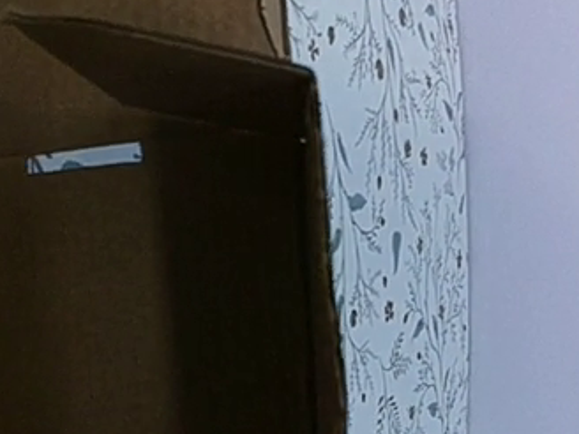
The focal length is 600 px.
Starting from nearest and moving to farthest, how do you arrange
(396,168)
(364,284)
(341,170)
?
1. (341,170)
2. (364,284)
3. (396,168)

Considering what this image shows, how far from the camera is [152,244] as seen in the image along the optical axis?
149 mm

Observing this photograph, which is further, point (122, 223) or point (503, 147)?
point (503, 147)

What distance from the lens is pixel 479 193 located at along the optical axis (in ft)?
2.023

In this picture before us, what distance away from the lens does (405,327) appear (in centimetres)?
45.2

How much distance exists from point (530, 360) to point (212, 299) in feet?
1.809

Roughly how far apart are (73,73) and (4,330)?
0.073 m

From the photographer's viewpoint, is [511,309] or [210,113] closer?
[210,113]

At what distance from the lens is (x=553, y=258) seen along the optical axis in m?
0.583

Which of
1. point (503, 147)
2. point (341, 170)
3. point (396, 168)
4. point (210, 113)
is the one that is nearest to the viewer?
point (210, 113)

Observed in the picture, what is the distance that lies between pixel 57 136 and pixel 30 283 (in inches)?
1.58

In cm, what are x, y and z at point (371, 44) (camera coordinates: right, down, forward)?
(5.6, -11.9, 40.3)

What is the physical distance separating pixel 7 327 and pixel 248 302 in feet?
0.233

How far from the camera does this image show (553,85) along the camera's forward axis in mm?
566

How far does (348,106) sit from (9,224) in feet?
0.830

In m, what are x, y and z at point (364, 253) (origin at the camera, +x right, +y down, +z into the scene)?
(0.048, 0.023, 0.387)

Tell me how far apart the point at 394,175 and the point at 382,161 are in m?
0.026

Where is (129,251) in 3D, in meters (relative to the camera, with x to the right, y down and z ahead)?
(-0.041, 0.009, 0.150)

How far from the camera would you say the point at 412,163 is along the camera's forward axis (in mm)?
467

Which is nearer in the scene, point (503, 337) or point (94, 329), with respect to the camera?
point (94, 329)

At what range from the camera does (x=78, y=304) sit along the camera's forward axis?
152 mm

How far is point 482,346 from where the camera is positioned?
2.062 ft

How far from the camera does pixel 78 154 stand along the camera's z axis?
0.150 meters
